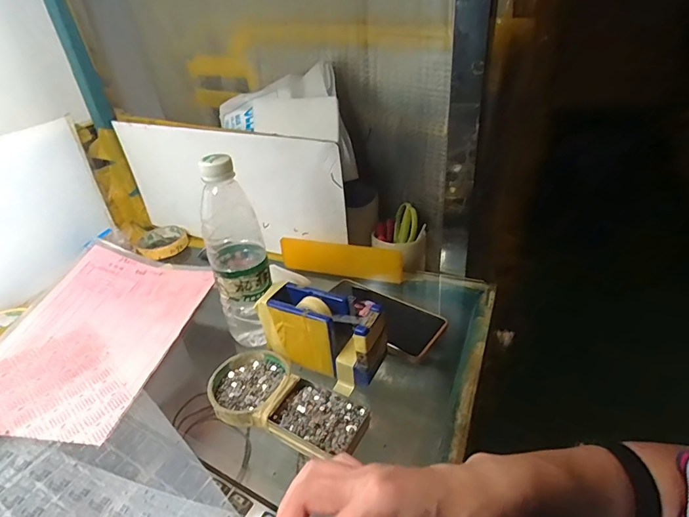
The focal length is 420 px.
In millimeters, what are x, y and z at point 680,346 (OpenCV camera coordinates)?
(1114, 293, 1378)

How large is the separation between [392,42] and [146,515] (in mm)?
595

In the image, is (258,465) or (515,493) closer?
(515,493)

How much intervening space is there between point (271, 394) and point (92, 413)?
0.667ft

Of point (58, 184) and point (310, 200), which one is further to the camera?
point (58, 184)

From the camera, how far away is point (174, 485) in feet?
1.187

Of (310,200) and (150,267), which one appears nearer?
(310,200)

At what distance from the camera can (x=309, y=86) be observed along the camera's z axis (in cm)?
63.9

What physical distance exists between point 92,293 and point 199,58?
0.465m

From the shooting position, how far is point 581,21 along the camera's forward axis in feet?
1.736

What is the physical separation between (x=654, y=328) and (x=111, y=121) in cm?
168.8

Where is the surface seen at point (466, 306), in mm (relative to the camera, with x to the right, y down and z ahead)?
(173, 68, 591)

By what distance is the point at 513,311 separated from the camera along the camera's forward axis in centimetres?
158.3

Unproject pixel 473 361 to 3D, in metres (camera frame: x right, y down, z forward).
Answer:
(0.144, 0.115, 0.463)

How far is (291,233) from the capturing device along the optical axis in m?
0.660

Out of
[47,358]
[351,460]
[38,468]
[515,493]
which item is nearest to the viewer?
[515,493]

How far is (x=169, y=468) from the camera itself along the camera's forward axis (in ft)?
1.233

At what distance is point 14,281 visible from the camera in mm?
674

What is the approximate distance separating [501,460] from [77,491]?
0.362m

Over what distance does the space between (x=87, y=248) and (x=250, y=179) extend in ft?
0.948

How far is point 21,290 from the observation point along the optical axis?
681mm

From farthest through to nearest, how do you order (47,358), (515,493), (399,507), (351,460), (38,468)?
(47,358)
(38,468)
(351,460)
(515,493)
(399,507)

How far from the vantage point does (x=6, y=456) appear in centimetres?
40.7
